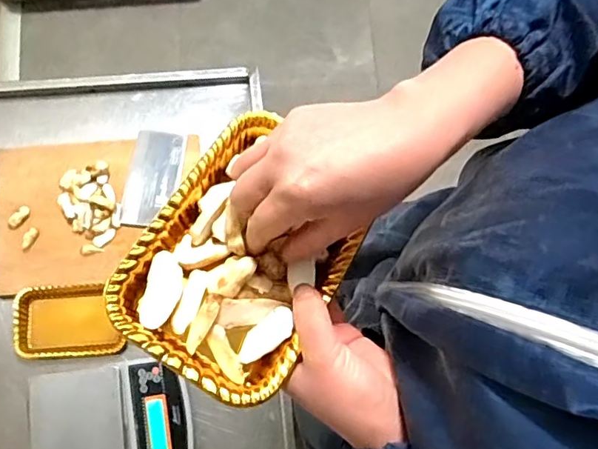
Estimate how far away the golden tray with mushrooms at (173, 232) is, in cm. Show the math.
Opposite edges: (277, 116), (117, 331)
Real size ≈ 17.5 cm
Apparent size = √((277 - 117)² + (331 - 116)²) = 268 px
Focal length ≈ 520 px
Distance = focal length × real size / apparent size = 520 × 17.5 / 268 = 34.0 cm
